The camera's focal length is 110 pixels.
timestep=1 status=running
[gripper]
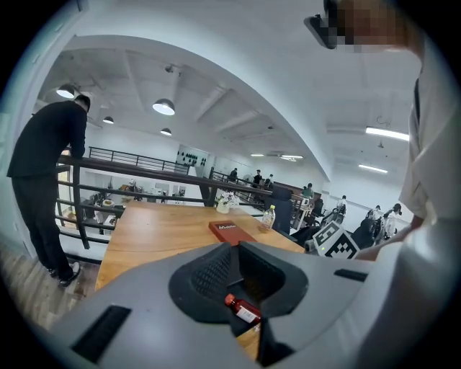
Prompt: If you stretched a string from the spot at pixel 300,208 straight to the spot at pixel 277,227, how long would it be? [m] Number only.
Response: 2.0

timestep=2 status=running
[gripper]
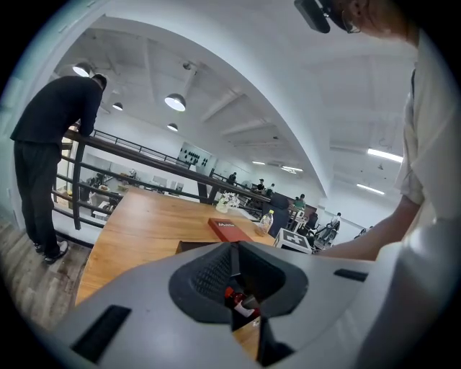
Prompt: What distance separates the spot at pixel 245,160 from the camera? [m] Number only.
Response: 6.0

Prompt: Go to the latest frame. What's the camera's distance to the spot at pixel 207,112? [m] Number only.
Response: 4.4

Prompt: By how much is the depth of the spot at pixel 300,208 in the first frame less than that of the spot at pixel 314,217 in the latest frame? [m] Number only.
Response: 1.7

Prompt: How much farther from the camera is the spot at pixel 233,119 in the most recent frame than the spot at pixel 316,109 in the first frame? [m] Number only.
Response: 2.3

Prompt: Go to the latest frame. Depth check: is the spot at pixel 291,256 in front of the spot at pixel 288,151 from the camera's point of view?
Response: Yes

